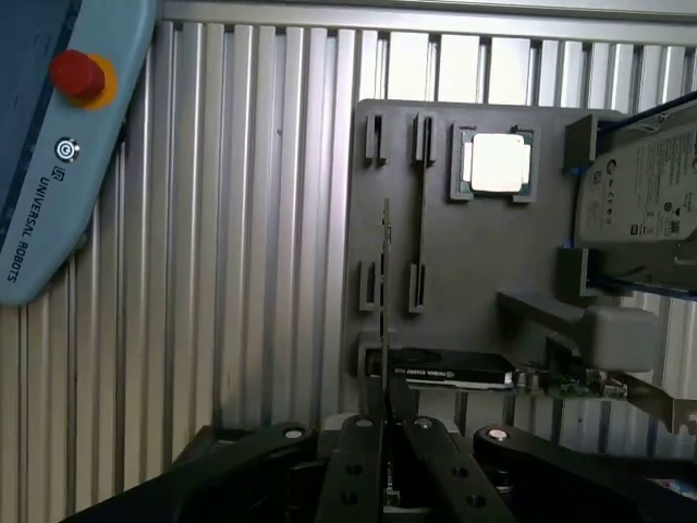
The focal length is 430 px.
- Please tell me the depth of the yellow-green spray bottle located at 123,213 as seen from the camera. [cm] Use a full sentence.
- There isn't a yellow-green spray bottle in this view.
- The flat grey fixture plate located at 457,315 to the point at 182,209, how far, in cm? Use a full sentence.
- Measured point to point, the flat grey fixture plate located at 457,315 and the point at 182,209 are 23.2 cm apart.
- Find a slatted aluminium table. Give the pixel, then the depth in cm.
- 249,272, 34.0 cm
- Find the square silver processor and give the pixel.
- 501,163
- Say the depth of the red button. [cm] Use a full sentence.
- From where the picture was taken, the red button is about 27.1 cm away.
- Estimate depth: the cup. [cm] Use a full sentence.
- I'd need a view that shows the cup, and this one doesn't.
